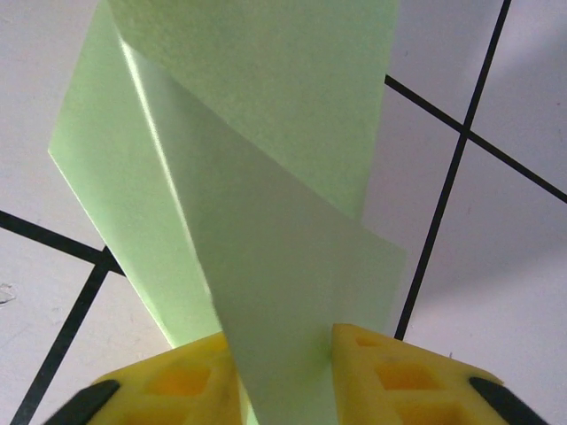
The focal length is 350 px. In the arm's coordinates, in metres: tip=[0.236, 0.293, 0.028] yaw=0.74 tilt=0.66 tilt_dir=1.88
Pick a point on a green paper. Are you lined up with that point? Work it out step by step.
Green paper: pixel (290, 71)
Where the gripper would land if lowered vertically: (272, 332)
Gap right in the image ≈ 0.005 m
Gap up in the image ≈ 0.084 m
Image right, in the arm's axes = (cos(yaw), sin(yaw)) = (cos(0.74), sin(0.74)) = (0.738, 0.674)
Image up, in the arm's axes = (-sin(yaw), cos(yaw)) = (-0.674, 0.738)
Move = gap right × image right + gap up × image up = 0.005 × (0.738, 0.674) + 0.084 × (-0.674, 0.738) = (-0.053, 0.065) m
Goal = tip + move = (0.236, 0.293) + (-0.053, 0.065) = (0.183, 0.358) m
Distance to move = √((-0.053)² + 0.065²) = 0.084 m
Lined up (within 0.02 m)? 0.084 ≥ 0.02, so no
